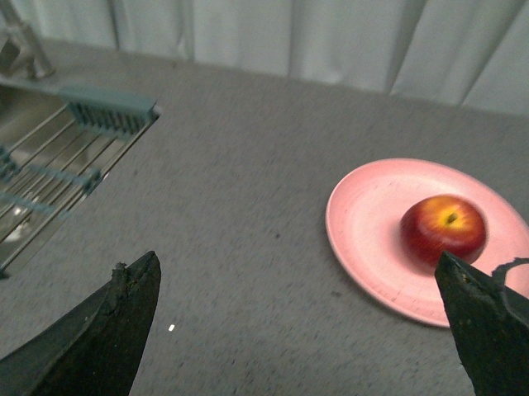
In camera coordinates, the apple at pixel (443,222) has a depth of 31.8 centimetres.
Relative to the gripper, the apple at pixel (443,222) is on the right.
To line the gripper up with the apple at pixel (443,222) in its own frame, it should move 16.4 centimetres to the right and 10.9 centimetres down.
